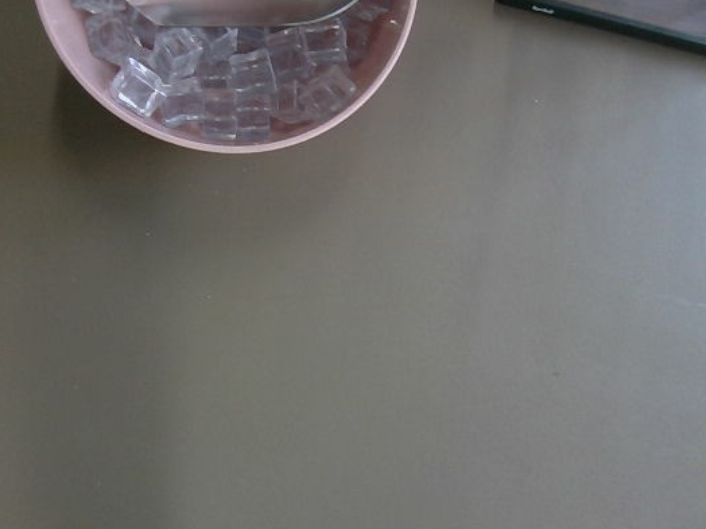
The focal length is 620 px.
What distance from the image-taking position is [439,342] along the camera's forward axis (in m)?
0.438

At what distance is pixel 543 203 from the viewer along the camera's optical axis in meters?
0.450

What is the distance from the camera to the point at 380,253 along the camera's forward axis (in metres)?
0.430

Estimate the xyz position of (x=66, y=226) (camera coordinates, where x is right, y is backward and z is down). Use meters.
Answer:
(-0.183, -0.394, -0.024)

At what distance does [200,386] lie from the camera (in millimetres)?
410

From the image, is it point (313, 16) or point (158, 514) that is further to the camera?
point (158, 514)

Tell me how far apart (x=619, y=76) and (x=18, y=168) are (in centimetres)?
42.1

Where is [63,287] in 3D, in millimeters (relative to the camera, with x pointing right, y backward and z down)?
(-184, -395, 15)

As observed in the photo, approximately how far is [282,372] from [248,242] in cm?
9.0

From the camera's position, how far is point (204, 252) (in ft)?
1.343

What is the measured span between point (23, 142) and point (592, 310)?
404 mm

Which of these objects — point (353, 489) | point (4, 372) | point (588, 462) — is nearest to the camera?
point (4, 372)

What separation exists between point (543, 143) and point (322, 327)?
206 millimetres

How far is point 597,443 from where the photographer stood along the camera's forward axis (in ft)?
1.506

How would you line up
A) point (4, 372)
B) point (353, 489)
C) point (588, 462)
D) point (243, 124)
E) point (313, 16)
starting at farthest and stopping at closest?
point (588, 462) > point (353, 489) > point (4, 372) > point (243, 124) > point (313, 16)

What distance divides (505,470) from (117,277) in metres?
0.298

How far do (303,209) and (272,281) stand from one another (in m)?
0.053

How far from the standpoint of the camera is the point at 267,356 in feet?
1.370

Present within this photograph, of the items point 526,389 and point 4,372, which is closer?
point 4,372

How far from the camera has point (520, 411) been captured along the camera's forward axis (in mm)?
449

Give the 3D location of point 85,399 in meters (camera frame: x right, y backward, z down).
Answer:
(-0.171, -0.398, 0.086)

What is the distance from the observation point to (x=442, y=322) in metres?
0.438

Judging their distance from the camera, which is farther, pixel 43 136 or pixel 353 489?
pixel 353 489
